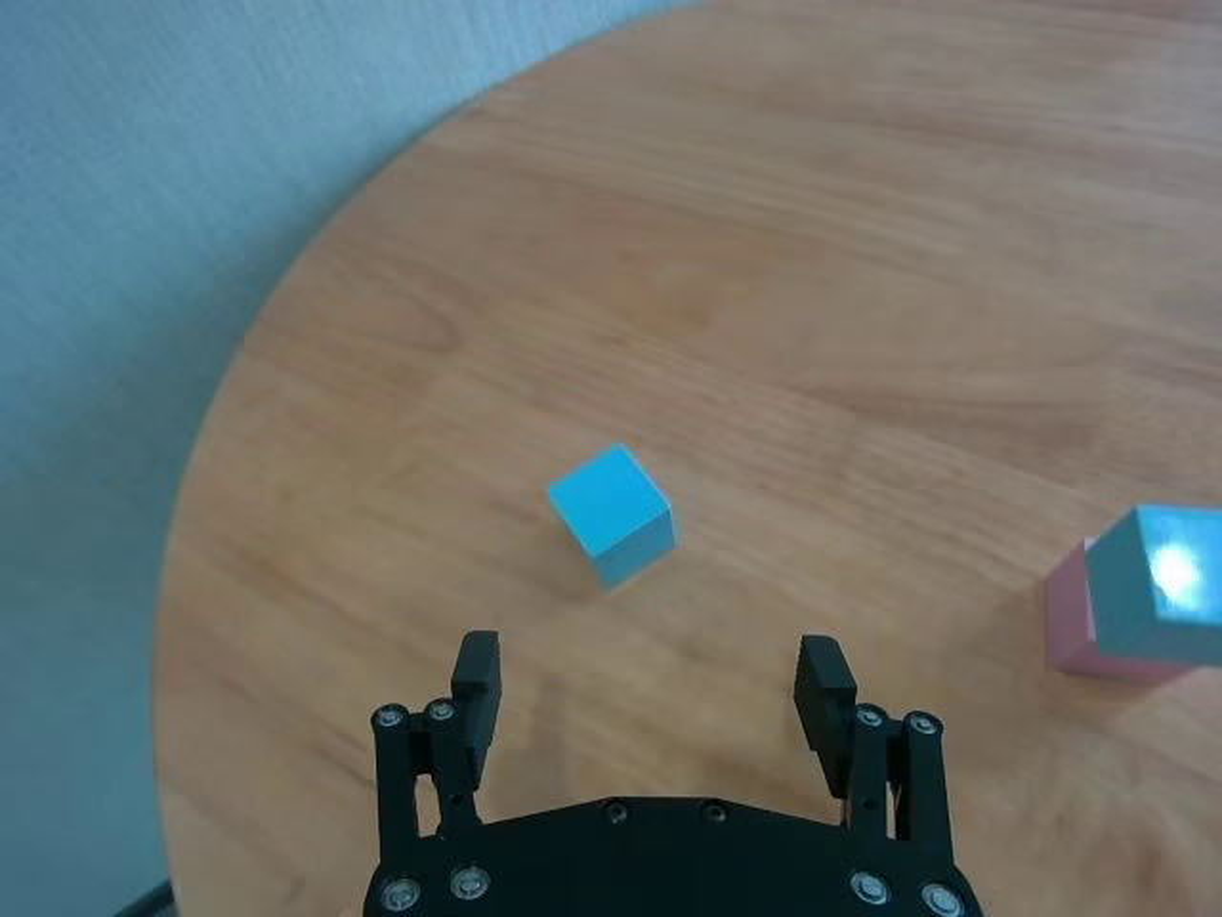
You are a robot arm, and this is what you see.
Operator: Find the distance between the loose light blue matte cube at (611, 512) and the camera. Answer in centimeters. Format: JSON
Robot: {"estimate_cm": 24.0}
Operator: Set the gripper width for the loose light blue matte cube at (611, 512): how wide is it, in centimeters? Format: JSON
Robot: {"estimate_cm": 3.1}
